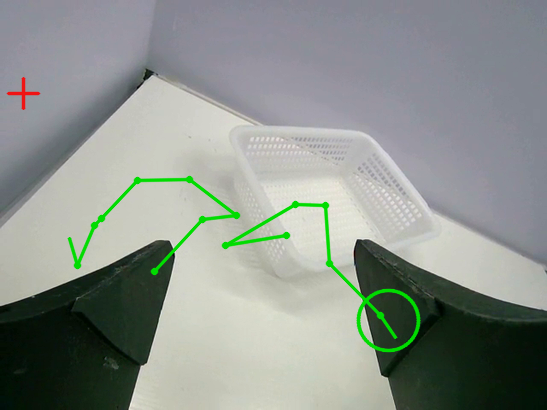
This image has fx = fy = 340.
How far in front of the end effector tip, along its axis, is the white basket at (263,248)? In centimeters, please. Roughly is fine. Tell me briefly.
19cm ahead.

